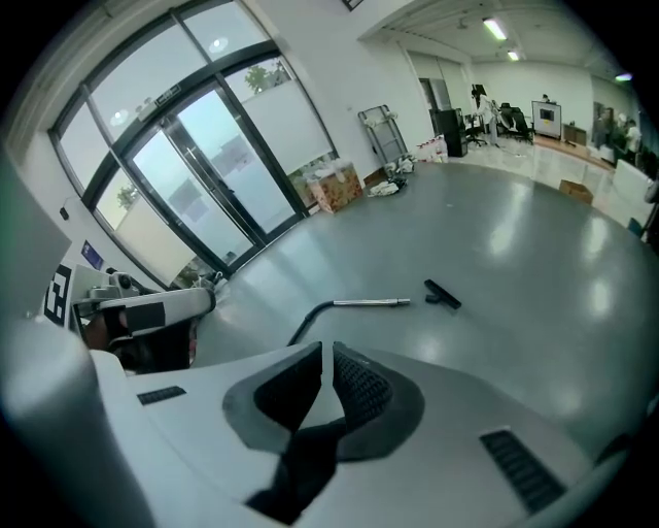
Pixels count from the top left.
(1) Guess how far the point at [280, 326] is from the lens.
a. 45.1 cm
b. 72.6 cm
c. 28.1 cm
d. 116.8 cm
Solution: d.
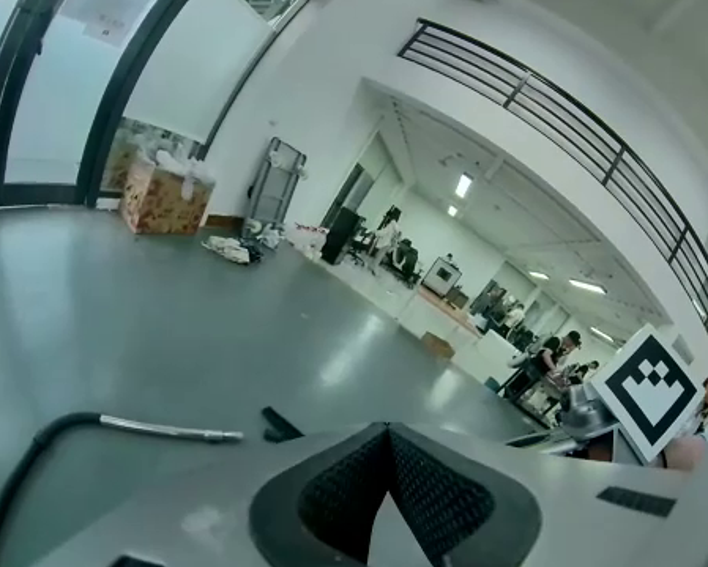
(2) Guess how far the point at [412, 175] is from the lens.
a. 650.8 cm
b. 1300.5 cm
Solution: a.
